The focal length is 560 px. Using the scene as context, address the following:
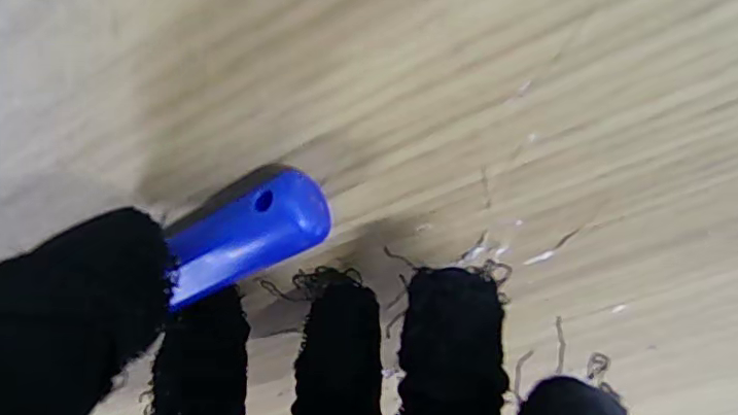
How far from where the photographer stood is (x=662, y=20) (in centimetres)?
9.1

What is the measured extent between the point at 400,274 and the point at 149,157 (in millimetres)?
63

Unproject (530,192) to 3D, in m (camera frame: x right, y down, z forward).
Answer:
(0.031, -0.003, 0.115)

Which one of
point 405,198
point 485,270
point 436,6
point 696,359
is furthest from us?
point 696,359

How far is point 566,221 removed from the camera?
4.87 inches

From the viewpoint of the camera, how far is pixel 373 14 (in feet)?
0.274

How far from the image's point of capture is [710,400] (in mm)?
211

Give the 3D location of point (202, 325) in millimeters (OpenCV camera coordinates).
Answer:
(-34, 24, 111)

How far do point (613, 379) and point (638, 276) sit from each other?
0.063 meters

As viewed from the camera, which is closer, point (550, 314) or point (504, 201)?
point (504, 201)

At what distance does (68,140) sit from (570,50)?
82 mm

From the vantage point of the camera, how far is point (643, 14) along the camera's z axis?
3.53 inches

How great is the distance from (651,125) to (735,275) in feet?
0.213

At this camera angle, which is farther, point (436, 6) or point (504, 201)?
point (504, 201)

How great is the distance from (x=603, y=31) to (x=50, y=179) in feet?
0.310

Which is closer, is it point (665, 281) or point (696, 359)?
point (665, 281)

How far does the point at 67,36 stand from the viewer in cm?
7.9

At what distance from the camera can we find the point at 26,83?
0.274 ft

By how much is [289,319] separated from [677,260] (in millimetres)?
93

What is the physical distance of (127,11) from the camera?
7.8 centimetres

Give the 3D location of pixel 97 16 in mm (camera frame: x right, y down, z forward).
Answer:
(-38, -27, 78)

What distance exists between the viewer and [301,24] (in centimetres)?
8.3

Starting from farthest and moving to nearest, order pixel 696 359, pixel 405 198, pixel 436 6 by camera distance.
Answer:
pixel 696 359
pixel 405 198
pixel 436 6
